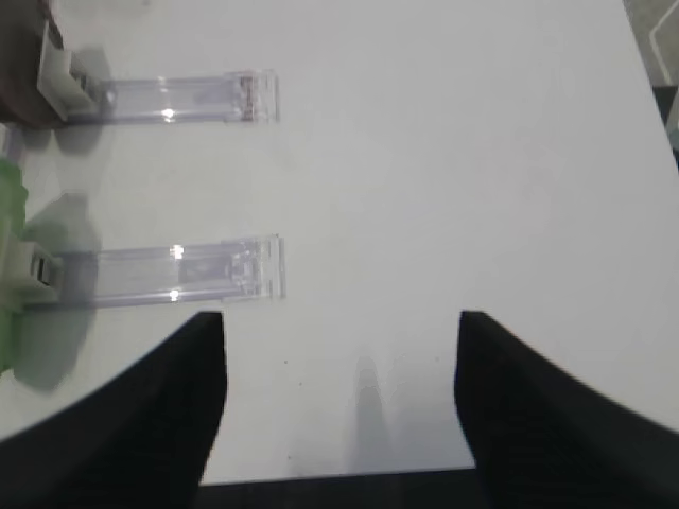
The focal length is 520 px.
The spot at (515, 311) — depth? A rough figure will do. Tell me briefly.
About 0.32 m.
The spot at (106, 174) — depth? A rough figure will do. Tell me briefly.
About 0.34 m.
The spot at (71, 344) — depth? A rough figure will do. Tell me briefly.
About 0.30 m.
